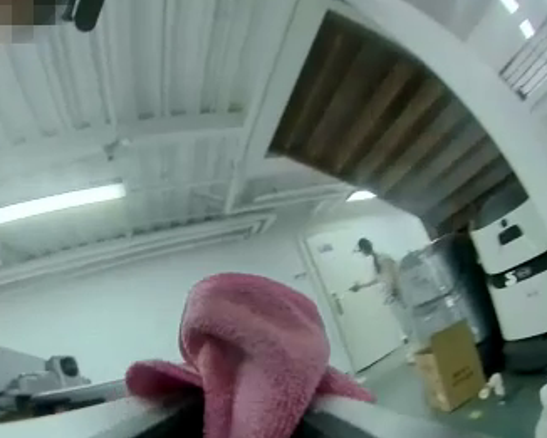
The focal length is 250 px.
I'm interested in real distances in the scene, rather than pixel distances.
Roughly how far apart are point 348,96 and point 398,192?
1.154m

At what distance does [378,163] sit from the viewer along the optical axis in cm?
240.3

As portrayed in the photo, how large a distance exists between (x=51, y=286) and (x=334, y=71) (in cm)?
352.1

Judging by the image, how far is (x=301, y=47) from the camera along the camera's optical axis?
1564 mm

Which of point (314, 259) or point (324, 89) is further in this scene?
point (314, 259)

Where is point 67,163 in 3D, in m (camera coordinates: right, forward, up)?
(-1.650, 1.701, 0.524)

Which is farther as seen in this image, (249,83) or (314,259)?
(314,259)

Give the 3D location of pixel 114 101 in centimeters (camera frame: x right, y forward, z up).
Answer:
(-108.4, 156.2, 88.1)

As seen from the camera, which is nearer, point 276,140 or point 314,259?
point 276,140

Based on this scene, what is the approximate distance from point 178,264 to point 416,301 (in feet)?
8.399

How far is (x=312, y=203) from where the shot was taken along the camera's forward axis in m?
3.894

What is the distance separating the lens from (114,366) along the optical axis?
2016 millimetres

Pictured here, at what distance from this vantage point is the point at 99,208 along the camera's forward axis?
2.304 m

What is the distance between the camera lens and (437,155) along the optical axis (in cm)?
227.8

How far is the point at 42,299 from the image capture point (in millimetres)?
2055

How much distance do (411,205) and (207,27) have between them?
2.472m

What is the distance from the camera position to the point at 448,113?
192.0 cm
